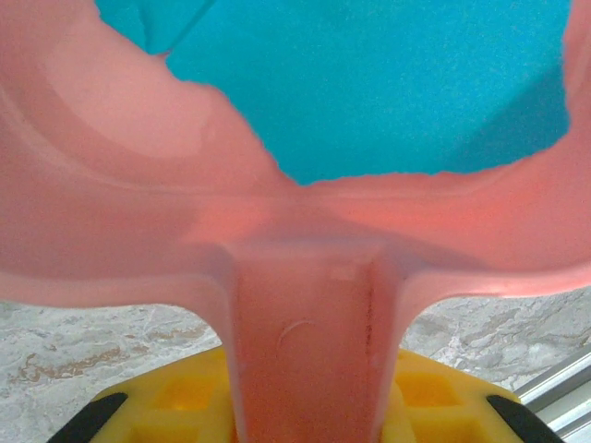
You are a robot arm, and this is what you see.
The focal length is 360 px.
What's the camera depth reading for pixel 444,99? 7.4 cm.
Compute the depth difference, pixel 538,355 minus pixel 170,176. 14.1 cm.
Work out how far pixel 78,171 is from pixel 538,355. 25.6 cm.
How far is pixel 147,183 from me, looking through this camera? 7.7 cm.
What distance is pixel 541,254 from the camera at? 6.1 cm.
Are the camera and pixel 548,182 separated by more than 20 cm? No.
